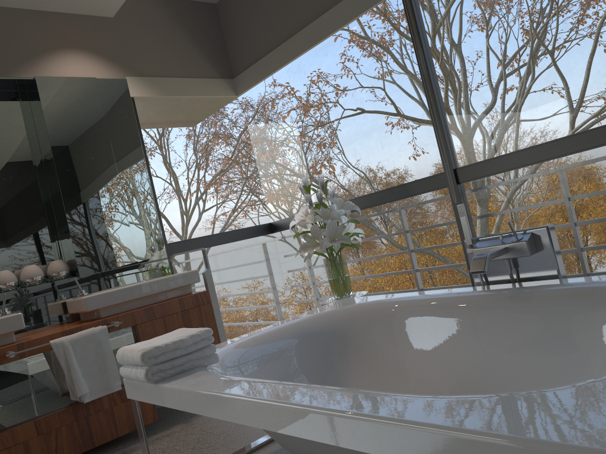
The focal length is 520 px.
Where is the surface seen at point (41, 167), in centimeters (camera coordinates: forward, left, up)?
(354, 176, 37)

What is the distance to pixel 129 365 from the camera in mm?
2097

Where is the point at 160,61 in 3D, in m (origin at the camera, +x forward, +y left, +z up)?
(4.02, 1.09, 1.23)

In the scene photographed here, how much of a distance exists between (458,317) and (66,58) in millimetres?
3039

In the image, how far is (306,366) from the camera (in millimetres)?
2478

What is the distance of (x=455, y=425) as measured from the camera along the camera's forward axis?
949 millimetres

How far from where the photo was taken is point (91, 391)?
2772 mm

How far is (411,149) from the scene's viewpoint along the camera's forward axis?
5.19 m

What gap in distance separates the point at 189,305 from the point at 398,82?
3222 millimetres

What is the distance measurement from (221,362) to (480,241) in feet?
4.11

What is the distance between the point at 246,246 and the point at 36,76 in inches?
251

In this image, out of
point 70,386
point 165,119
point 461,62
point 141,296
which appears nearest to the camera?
point 70,386

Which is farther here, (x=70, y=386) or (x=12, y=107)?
(x=12, y=107)

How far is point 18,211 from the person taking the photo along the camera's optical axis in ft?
11.2

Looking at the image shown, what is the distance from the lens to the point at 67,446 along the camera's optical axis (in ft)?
8.98

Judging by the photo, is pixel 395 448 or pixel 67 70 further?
pixel 67 70

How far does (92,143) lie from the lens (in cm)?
355

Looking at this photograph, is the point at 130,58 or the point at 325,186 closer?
the point at 325,186

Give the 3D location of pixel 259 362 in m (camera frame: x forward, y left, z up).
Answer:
(2.34, 0.19, -0.63)

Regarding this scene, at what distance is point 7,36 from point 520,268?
3.33 m

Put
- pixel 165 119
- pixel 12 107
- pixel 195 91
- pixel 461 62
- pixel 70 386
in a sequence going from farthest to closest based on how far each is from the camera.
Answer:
pixel 461 62
pixel 165 119
pixel 195 91
pixel 12 107
pixel 70 386

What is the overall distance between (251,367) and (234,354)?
98mm

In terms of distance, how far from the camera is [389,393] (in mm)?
1202
